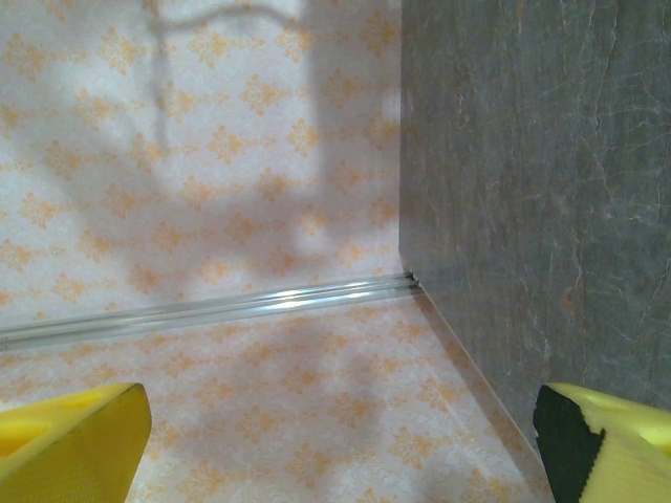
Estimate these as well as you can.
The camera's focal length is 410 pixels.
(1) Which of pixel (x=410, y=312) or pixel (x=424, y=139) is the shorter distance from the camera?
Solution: Pixel (x=424, y=139).
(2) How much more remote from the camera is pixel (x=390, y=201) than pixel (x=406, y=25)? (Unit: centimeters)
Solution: 14.8 cm.
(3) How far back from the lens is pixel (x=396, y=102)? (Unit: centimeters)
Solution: 65.9 cm.
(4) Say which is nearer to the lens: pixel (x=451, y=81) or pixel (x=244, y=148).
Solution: Pixel (x=451, y=81).
